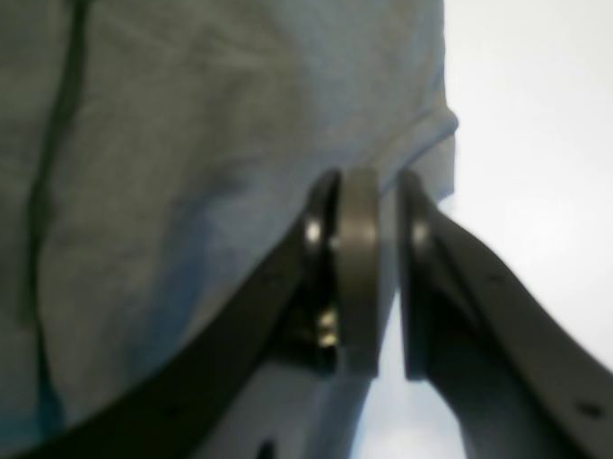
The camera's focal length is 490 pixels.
The spot at <286, 11> sits 14.0 cm from the camera.
Looking through the camera, the spot at <408, 72> is about 15.1 cm away.
Weighing the spot at <478, 412> against the spot at <409, 444> for camera distance, the nearer is the spot at <478, 412>.
Measured from the camera, the spot at <312, 238> is 9.2 cm away.
Along the camera's viewing axis, the spot at <395, 112> is 14.7 cm out.
